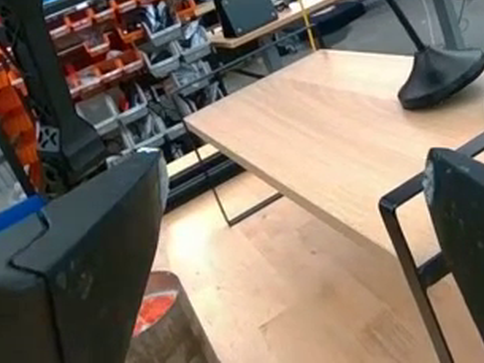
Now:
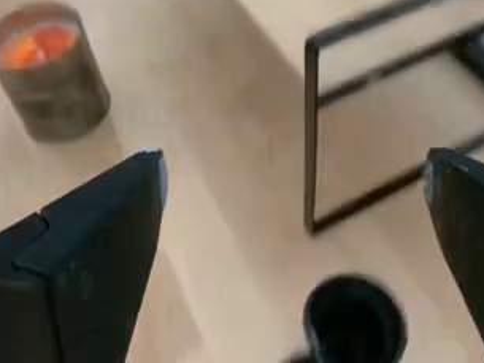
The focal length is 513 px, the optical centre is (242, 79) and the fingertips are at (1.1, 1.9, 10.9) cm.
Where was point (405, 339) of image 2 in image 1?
out of view
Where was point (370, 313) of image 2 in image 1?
out of view
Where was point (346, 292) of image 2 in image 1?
out of view
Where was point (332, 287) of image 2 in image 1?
out of view
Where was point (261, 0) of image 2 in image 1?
[337, 199]
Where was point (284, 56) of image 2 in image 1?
[373, 241]
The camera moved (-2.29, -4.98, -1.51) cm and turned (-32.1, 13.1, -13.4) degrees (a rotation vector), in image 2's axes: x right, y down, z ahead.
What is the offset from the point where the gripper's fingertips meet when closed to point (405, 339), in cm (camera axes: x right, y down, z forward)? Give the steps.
Match in image 1: out of view, so can't triangulate
Estimated depth: about 16.3 cm
Right of the camera = (x - centre x) * depth / focal length = (405 - 242) * 16.3 / 513 = 5.2 cm
Down from the camera = (y - centre y) * depth / focal length = (339 - 79) * 16.3 / 513 = 8.3 cm
From the fingertips = (right, down, depth) - fingertips = (5.2, 8.3, 16.3) - (1.1, 1.9, 10.9) = (4.1, 6.4, 5.4) cm
Is that point where the fingertips would close? no
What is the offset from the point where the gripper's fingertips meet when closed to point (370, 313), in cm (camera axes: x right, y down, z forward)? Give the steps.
Match in image 1: out of view, so can't triangulate
Estimated depth: about 17.3 cm
Right of the camera = (x - centre x) * depth / focal length = (370 - 242) * 17.3 / 513 = 4.3 cm
Down from the camera = (y - centre y) * depth / focal length = (313 - 79) * 17.3 / 513 = 7.9 cm
From the fingertips = (right, down, depth) - fingertips = (4.3, 7.9, 17.3) - (1.1, 1.9, 10.9) = (3.2, 6.0, 6.4) cm
Is that point where the fingertips would close? no
